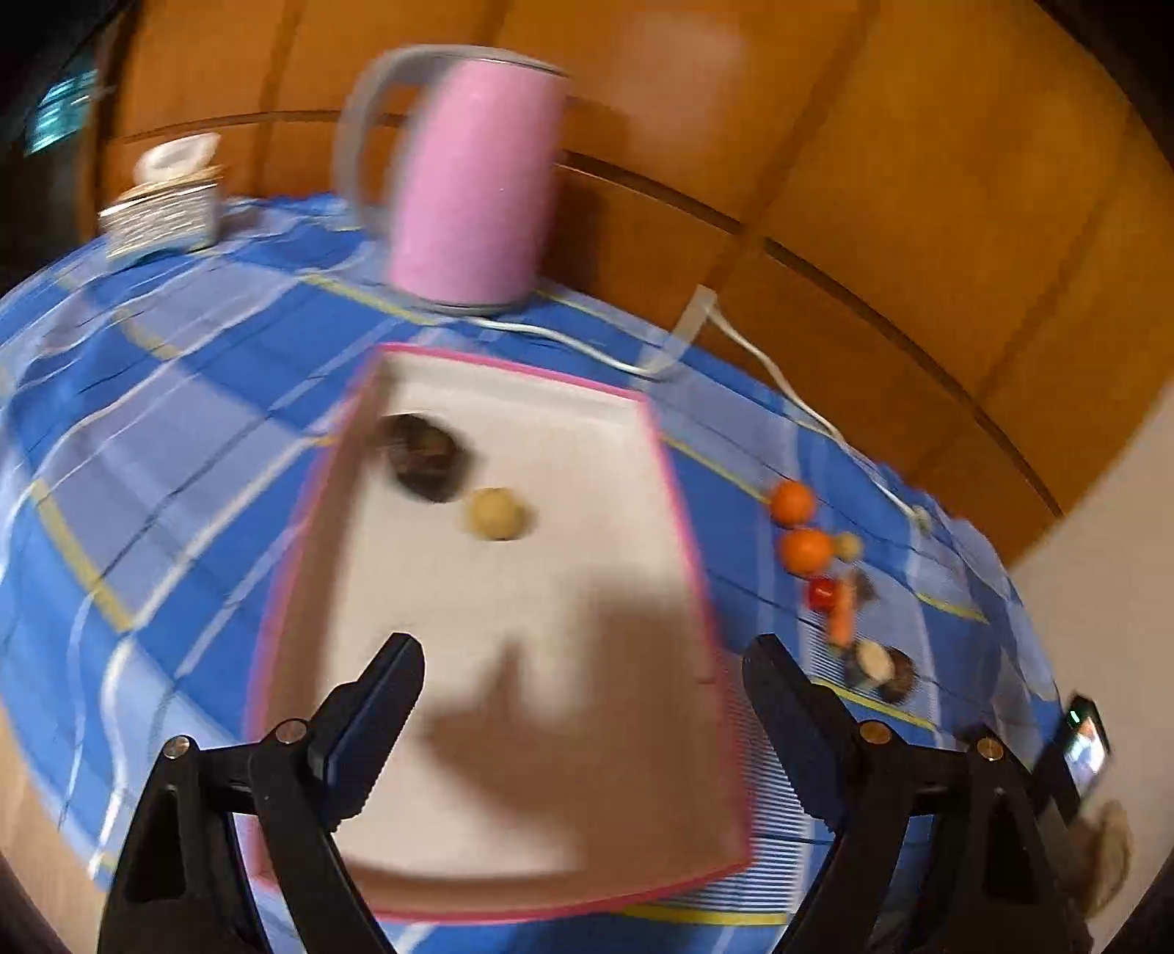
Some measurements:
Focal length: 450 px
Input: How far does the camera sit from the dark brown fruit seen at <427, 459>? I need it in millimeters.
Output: 216 millimeters
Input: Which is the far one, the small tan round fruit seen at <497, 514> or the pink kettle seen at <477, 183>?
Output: the pink kettle
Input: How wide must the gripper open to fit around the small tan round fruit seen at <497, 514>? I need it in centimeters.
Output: 3.0 centimeters
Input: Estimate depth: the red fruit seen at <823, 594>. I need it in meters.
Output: 0.288 meters
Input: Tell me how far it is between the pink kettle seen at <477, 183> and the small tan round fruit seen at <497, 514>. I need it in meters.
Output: 0.263 meters
